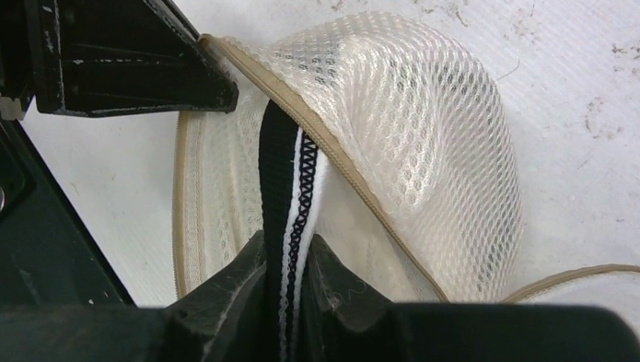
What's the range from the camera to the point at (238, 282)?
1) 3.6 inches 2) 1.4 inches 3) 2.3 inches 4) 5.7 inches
1) 3.6 inches

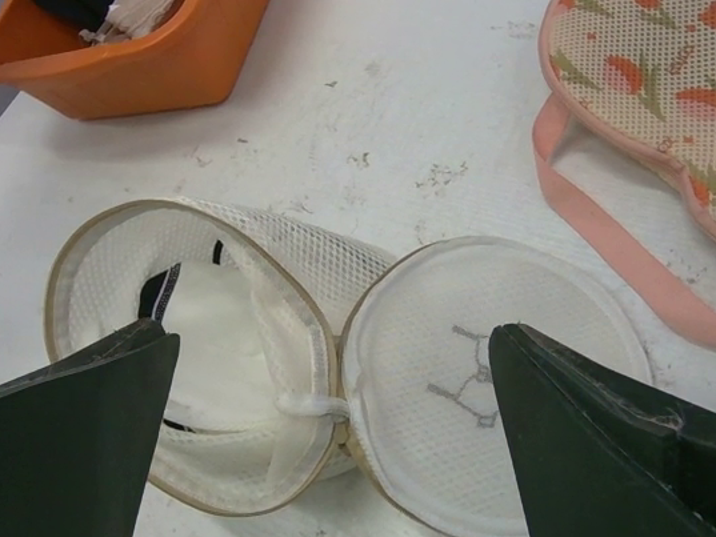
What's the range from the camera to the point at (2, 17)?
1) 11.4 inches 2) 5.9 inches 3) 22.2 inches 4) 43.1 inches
3) 22.2 inches

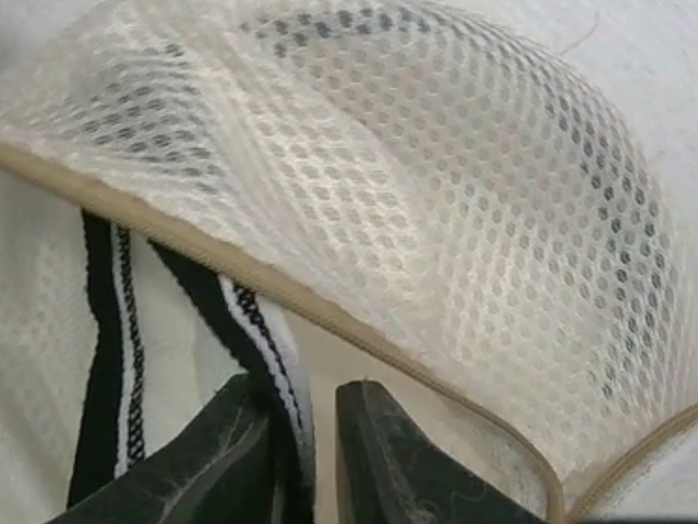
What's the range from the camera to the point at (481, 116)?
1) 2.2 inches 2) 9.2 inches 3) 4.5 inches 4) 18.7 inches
2) 9.2 inches

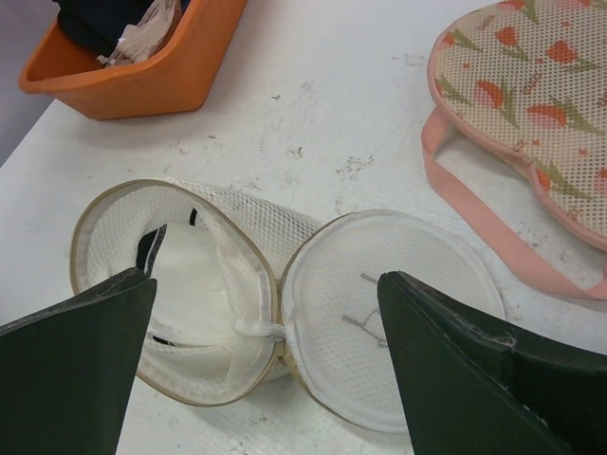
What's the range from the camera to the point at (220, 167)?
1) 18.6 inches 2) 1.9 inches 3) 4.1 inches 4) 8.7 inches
1) 18.6 inches

